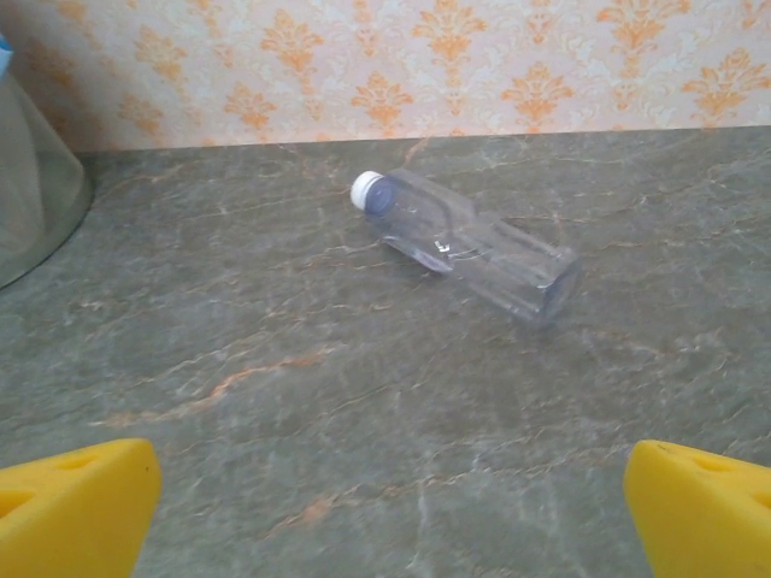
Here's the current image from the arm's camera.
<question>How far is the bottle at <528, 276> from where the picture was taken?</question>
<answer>28.5 cm.</answer>
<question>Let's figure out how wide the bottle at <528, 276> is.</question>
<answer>About 5.0 cm across.</answer>
